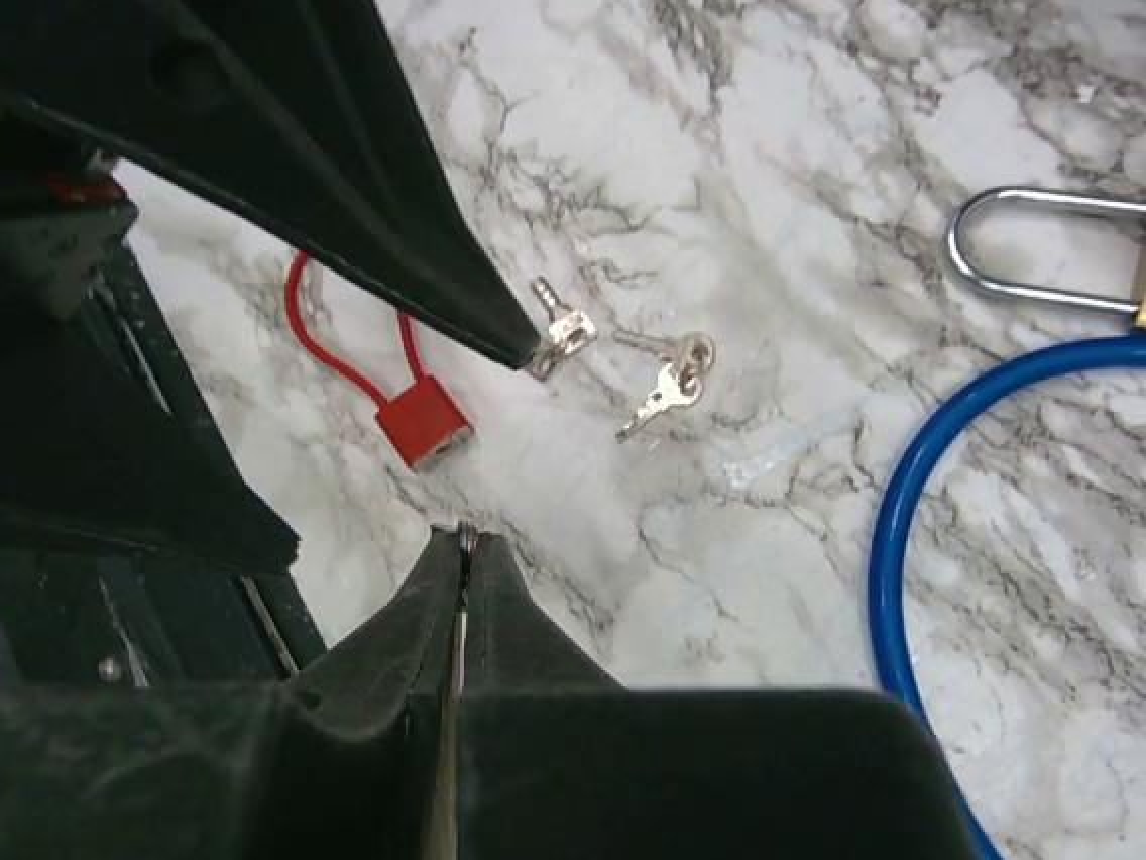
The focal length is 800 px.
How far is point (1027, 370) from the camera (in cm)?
29.7
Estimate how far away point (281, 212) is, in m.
0.11
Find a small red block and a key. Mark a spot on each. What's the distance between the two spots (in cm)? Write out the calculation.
Small red block: at (422, 418), depth ≈ 35.0 cm
Key: at (672, 392), depth ≈ 34.1 cm
Difference in the image plane ≈ 10.9 cm
Depth difference = 35.0 − 34.1 = 0.9 cm
Distance = √(difference in the image plane² + depth difference²) = √(10.9² + 0.9²) = 10.9 cm
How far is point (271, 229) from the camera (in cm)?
11.5
